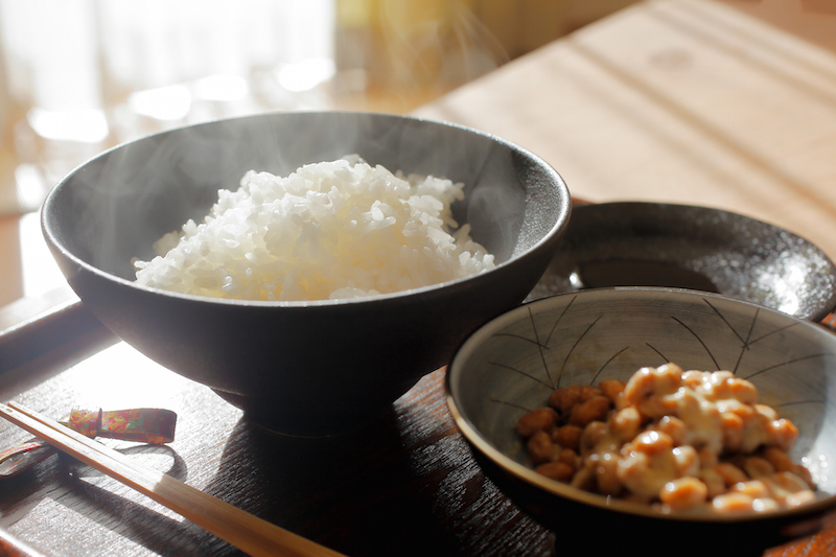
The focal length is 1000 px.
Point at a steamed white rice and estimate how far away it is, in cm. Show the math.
Location: (319, 237)
Edges: (134, 262), (466, 225)
Size in the image = sqrt((466 - 134)^2 + (262 - 225)^2) = 334 px
Real size: about 8.4 cm
Distance from the camera = focal length * real size / size in the image = 1000 * 8.4 / 334 = 25.1 cm
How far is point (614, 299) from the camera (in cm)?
24.0
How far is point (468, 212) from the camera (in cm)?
30.1
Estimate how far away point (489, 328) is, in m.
0.224
